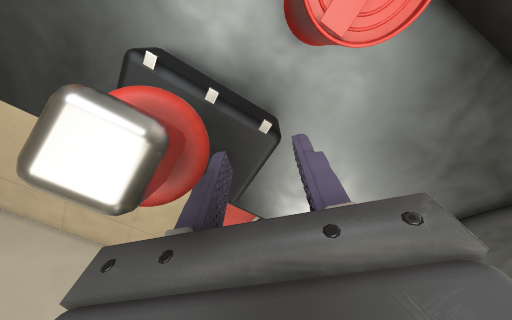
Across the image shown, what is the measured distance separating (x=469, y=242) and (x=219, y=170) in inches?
4.32

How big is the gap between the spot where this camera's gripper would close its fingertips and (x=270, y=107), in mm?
69

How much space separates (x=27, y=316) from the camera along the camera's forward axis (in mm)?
1023

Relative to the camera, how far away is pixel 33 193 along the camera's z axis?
1220 mm

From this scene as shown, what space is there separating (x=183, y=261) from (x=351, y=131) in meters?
0.202

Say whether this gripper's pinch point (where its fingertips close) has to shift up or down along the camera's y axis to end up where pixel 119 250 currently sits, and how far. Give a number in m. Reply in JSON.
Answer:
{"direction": "down", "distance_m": 0.035}

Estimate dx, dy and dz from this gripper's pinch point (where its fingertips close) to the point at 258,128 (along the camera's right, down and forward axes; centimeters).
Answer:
(-0.2, -2.0, 0.4)

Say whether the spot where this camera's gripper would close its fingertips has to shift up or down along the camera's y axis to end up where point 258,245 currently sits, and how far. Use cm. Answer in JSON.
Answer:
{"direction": "down", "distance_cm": 2.8}

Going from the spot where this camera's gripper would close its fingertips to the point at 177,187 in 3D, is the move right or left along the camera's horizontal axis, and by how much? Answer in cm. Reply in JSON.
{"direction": "left", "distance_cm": 2.6}

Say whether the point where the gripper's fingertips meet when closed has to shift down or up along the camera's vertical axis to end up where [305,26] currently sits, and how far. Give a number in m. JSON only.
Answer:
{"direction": "up", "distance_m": 0.073}

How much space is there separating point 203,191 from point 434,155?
25.0cm

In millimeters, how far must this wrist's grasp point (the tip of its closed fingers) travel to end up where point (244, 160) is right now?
26

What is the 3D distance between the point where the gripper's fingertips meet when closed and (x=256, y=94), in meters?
0.073

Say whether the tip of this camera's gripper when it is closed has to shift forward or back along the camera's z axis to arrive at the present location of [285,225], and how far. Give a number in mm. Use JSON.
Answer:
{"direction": "back", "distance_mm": 91}

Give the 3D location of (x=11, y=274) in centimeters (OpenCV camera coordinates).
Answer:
(-131.9, 61.8, 110.1)

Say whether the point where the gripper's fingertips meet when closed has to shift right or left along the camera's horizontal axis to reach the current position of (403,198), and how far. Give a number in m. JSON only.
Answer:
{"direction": "right", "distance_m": 0.039}

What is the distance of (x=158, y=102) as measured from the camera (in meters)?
0.054

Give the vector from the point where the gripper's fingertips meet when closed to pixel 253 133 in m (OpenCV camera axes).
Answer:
(-0.006, -0.017, 0.009)

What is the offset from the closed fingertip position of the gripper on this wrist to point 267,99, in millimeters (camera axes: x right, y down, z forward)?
(7, -55, 45)

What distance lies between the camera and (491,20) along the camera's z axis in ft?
0.471
